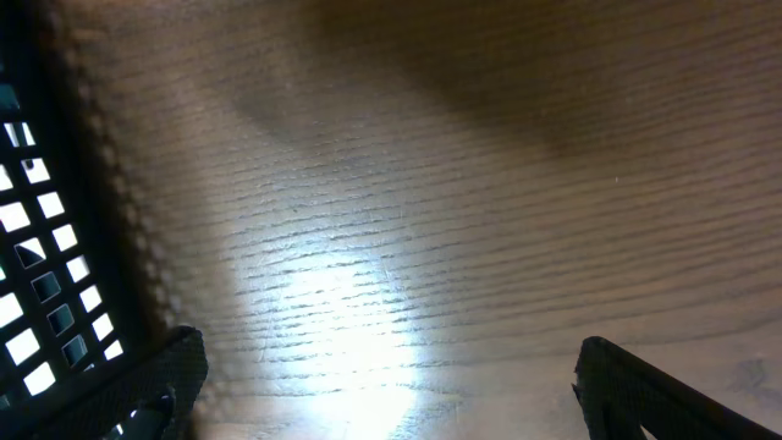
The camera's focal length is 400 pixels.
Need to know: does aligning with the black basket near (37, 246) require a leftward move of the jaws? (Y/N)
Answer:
Y
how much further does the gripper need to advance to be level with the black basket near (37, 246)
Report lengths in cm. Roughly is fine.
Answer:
I'd say 4 cm.
